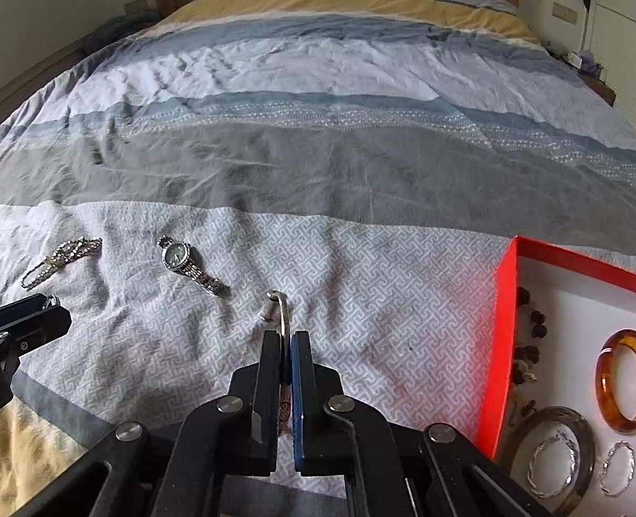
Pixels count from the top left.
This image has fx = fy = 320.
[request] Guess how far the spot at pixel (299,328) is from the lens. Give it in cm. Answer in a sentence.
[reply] Measured from the camera, the spot at pixel (299,328) is 19.0 centimeters away.
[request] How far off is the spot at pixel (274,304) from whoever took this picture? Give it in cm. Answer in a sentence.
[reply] From where the picture was taken, the spot at pixel (274,304) is about 20.1 centimeters away.
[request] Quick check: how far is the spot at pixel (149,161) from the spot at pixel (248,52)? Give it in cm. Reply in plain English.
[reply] Straight-line distance, the spot at pixel (149,161) to the spot at pixel (248,52): 41.5 centimeters.
